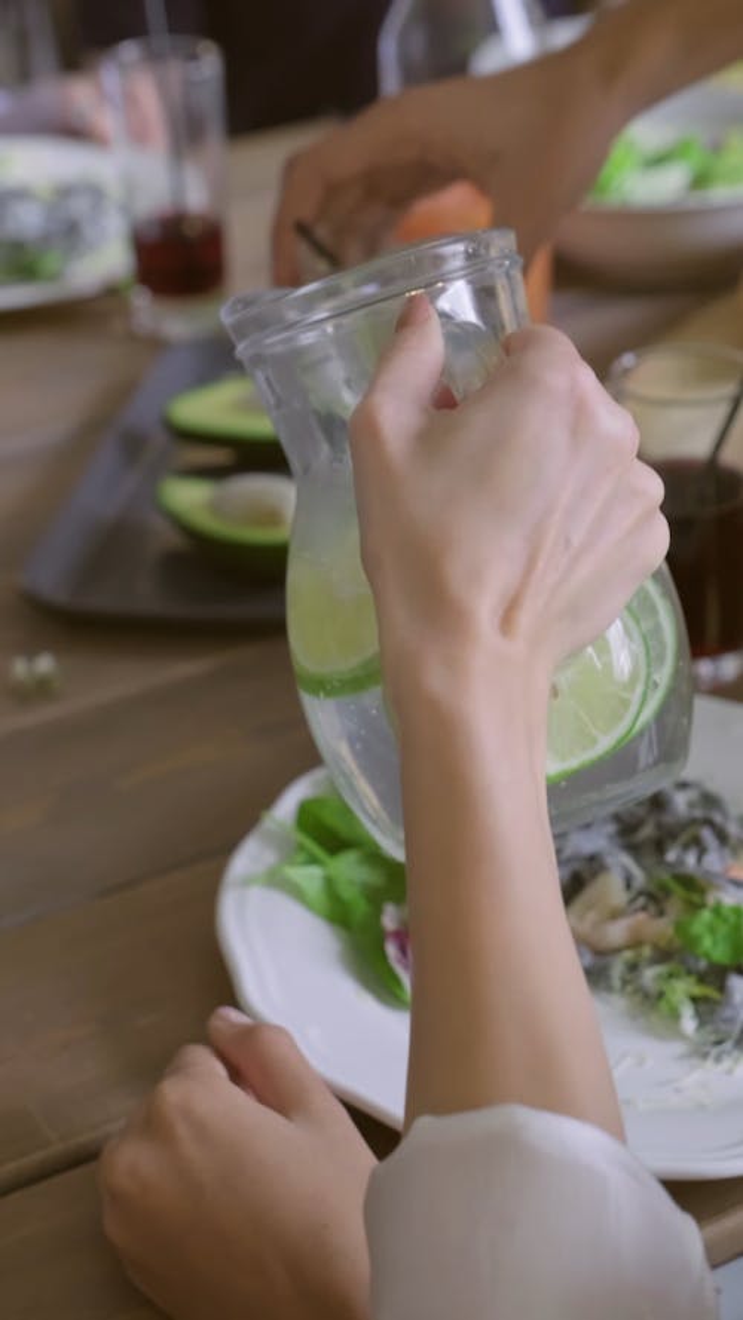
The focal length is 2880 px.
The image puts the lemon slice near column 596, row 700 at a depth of ninety-two centimetres.
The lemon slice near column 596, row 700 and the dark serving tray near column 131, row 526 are forty-three centimetres apart.
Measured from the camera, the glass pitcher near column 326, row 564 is ninety-three centimetres away.
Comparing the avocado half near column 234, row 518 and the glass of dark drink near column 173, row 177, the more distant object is the glass of dark drink.
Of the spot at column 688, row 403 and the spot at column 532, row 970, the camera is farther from the spot at column 688, row 403.
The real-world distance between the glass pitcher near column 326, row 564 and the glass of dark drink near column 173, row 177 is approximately sixty-eight centimetres.
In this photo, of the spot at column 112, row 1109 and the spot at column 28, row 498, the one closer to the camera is the spot at column 112, row 1109.
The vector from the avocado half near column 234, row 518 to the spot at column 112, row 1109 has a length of thirty-four centimetres.
